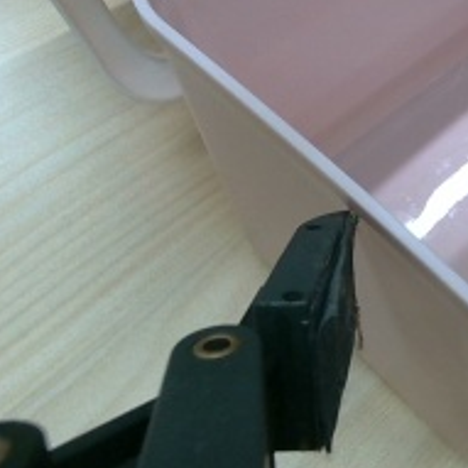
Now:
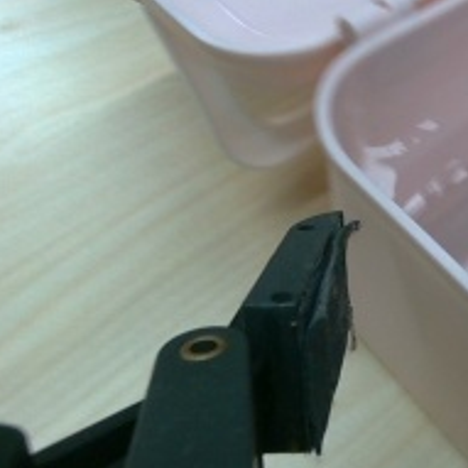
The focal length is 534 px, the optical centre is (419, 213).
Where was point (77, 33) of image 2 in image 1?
out of view
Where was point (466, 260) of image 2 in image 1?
[378, 185]
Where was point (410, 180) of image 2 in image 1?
[304, 98]
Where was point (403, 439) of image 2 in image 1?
hidden
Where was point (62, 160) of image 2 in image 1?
out of view
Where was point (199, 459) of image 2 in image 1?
on the gripper
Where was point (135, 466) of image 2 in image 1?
on the gripper
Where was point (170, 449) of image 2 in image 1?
on the gripper
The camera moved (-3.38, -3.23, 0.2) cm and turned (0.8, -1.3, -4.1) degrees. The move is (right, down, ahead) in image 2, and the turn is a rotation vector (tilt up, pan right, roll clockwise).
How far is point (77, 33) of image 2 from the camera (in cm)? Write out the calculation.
Match in image 1: out of view, so can't triangulate
Depth by eye ≈ 28.8 cm
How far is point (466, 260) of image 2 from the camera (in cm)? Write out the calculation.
Match in image 1: (378, 185)
Lens distortion: small
Without the rotation = (378, 185) rotated by (-0.8, 1.3, 4.1) degrees = (392, 190)
Disparity in x = 392 − 466 = -74 px
Pixels from centre = 392 − 419 = -27 px
Depth = (focal length × move right − pixels from centre × move ahead) ÷ disparity = (534 × (-3.38) − (-27) × 0.2) ÷ (-74) = (-1804.92 − (-5.4)) ÷ (-74) = -1799.52 ÷ (-74) = 24.3 cm
